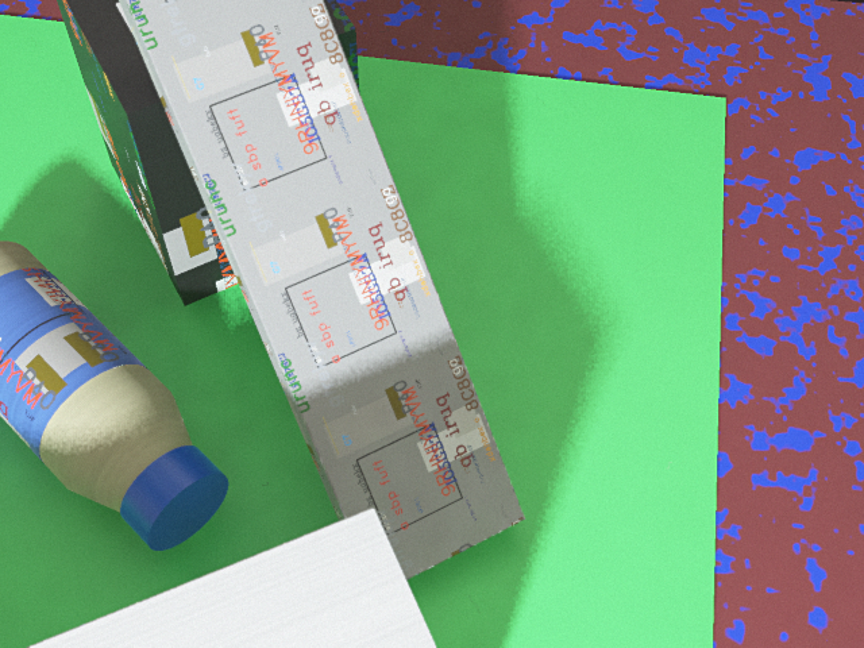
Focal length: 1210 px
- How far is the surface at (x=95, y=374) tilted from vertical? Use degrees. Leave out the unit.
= 77
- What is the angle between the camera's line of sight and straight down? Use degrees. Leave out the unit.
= 32
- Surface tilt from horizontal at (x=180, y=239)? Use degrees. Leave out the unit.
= 90
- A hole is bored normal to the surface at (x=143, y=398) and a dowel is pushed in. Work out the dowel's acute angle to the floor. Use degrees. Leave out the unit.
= 52
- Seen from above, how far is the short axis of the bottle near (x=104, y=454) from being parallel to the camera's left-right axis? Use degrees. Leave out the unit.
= 46
